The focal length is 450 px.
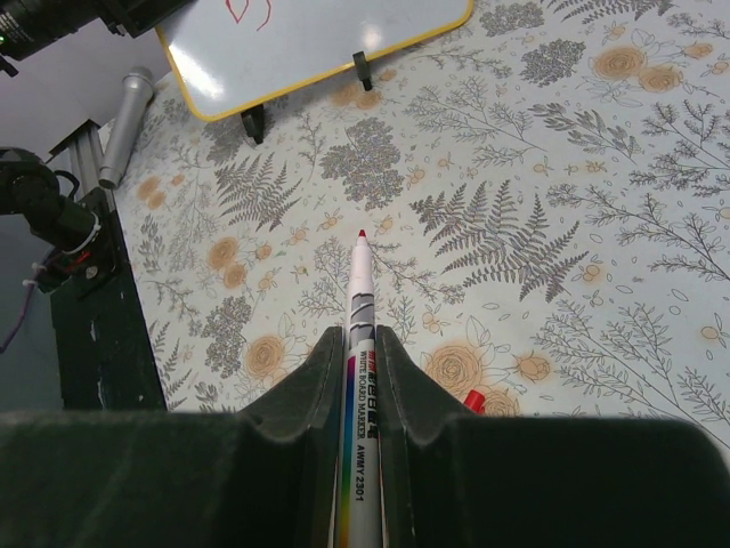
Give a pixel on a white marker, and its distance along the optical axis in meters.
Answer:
(362, 378), 0.119 meters

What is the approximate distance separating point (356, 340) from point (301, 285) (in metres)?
0.29

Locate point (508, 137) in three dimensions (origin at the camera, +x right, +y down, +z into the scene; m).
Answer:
(0.130, -0.129, 0.406)

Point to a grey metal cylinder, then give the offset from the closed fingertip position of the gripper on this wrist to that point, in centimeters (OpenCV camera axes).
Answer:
(123, 109), offset (-37.6, -28.4, 54.3)

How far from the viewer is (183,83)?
526 mm

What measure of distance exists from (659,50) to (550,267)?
0.748 ft

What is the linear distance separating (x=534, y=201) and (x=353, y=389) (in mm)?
299

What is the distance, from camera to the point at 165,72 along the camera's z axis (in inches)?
31.37

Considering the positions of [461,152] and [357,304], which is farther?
[461,152]

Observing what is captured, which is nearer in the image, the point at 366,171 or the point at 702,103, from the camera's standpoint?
the point at 702,103

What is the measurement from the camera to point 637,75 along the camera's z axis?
38.1 cm

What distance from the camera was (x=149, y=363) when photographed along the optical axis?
0.46m

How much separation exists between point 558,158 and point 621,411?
8.25 inches

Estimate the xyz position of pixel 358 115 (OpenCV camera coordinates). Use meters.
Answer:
(-0.008, -0.184, 0.505)

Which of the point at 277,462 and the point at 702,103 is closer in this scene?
the point at 277,462

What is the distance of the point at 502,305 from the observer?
0.34 metres

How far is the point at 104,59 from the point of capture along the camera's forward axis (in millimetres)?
741

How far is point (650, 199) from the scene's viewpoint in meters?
0.33

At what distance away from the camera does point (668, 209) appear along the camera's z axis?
0.32 metres
